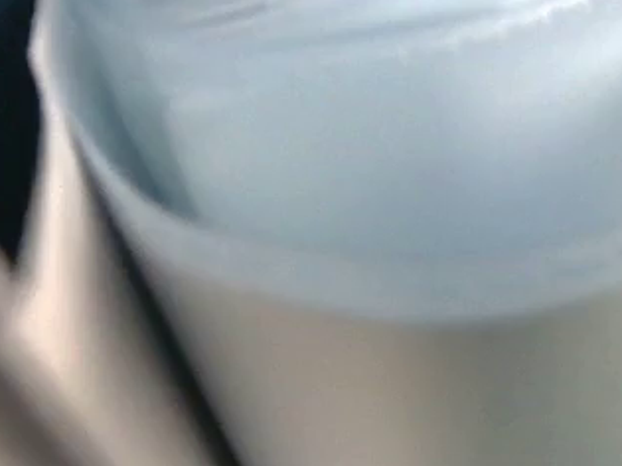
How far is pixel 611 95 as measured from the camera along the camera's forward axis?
0.241ft

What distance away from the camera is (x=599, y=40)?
73mm

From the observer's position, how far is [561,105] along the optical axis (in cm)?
7.3

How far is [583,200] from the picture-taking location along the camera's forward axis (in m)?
0.073
